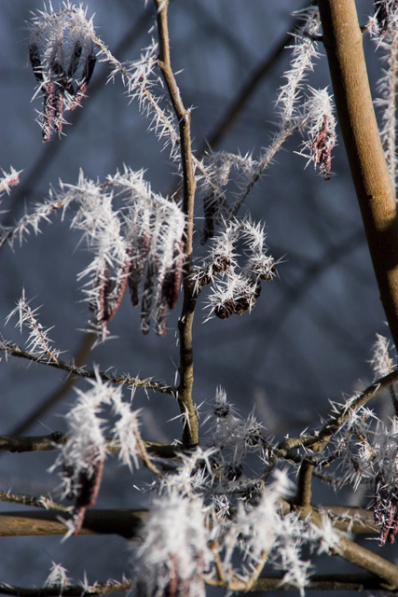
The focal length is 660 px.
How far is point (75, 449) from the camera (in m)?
0.200
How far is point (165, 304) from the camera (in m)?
0.208
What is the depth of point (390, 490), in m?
0.258
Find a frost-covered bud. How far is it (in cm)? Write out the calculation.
Pixel: (321, 131)
Edge pixels: (320, 90), (324, 179)
Apparent size = √((324 − 320)² + (179 − 90)²) = 89 px
Physical size ≈ 3.6 cm
Depth = focal length × physical size / apparent size = 660 × 3.6 / 89 = 26.7 cm
